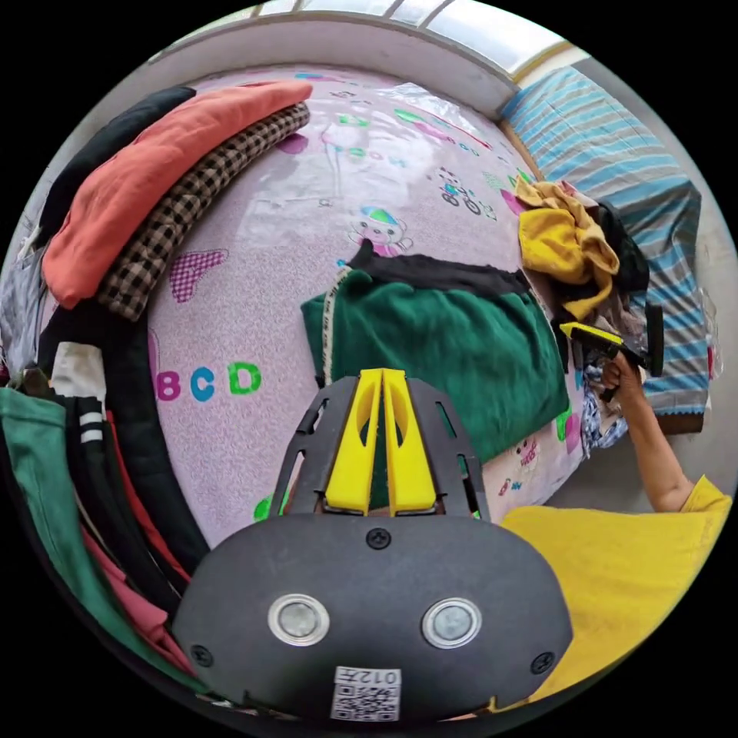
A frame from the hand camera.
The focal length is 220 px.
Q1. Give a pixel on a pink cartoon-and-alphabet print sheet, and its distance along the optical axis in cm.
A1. column 254, row 254, 26.9 cm

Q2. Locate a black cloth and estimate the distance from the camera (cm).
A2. column 446, row 270, 35.8 cm

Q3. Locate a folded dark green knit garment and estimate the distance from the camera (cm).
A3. column 453, row 354, 31.8 cm

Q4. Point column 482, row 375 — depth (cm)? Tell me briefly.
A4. Approximately 33.4 cm.

